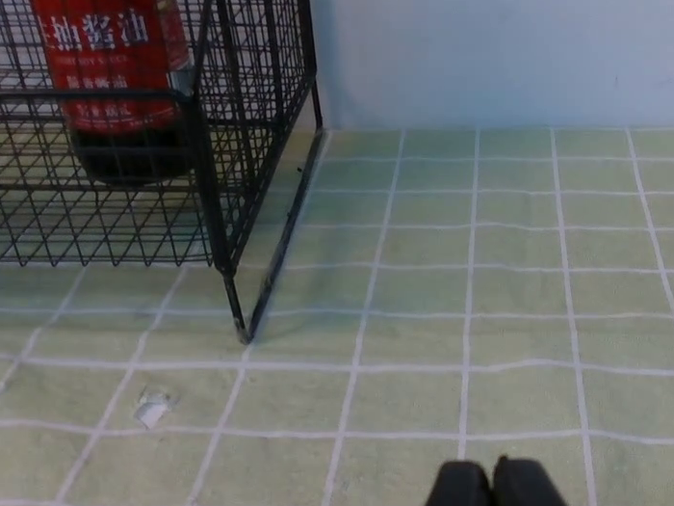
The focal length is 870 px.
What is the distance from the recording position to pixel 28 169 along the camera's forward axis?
1.807 feet

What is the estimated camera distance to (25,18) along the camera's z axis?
0.586 m

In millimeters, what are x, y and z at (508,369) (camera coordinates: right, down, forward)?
(73, 50, 365)

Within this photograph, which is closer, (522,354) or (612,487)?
(612,487)

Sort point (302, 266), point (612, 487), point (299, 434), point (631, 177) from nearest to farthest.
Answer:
point (612, 487), point (299, 434), point (302, 266), point (631, 177)

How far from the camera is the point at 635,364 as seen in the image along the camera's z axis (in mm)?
358

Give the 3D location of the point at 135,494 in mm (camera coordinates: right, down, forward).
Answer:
(-73, 89, 331)

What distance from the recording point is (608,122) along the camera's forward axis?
55.9 centimetres

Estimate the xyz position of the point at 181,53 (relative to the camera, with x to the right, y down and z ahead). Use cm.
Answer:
(-7.2, -9.4, 43.4)

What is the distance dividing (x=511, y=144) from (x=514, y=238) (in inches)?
4.51

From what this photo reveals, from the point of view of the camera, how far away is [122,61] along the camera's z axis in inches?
16.39

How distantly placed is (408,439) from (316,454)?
1.42 inches

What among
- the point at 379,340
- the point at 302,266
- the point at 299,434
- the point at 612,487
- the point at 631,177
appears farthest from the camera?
the point at 631,177

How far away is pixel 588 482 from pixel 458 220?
0.652 ft

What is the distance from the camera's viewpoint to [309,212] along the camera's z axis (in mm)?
499

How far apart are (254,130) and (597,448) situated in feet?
0.798

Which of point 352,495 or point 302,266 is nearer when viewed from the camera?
point 352,495

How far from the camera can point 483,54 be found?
1.795ft

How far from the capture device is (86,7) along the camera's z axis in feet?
1.322

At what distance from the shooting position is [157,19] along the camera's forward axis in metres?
0.417

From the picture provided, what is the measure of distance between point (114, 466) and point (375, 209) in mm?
211

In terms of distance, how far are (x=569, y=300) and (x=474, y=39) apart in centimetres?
21.1
